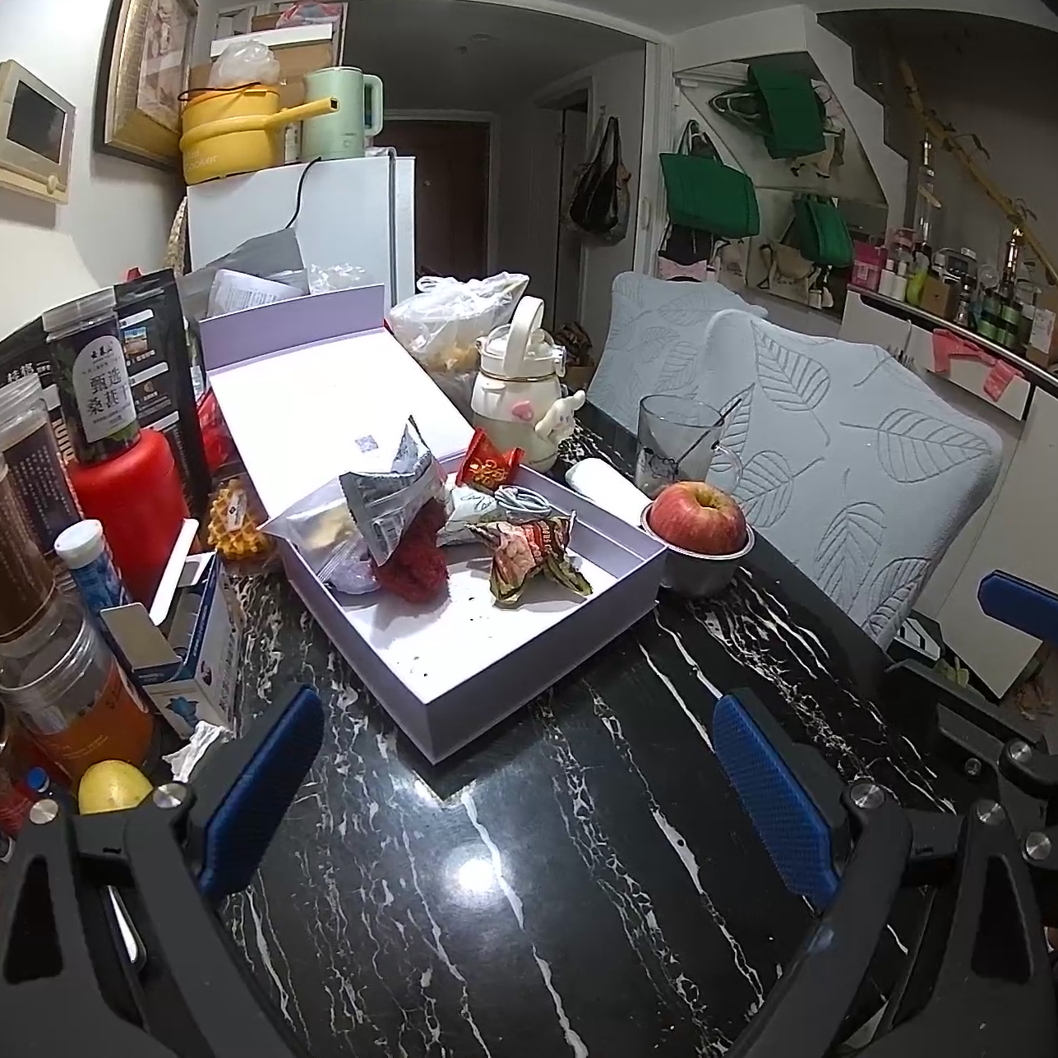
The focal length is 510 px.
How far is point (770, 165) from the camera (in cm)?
164.5
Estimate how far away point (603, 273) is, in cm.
219.3
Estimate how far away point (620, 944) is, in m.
0.188
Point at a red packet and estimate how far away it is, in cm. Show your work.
Location: (485, 469)
Endpoints: (466, 455), (512, 475)
Size in the image = sqrt((512 - 466)^2 + (475 - 455)^2) = 50 px
Real size: about 4.5 cm
Distance = focal length * real size / size in the image = 510 * 4.5 / 50 = 45.9 cm
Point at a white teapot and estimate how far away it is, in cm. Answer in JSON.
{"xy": [517, 403], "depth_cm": 49.1}
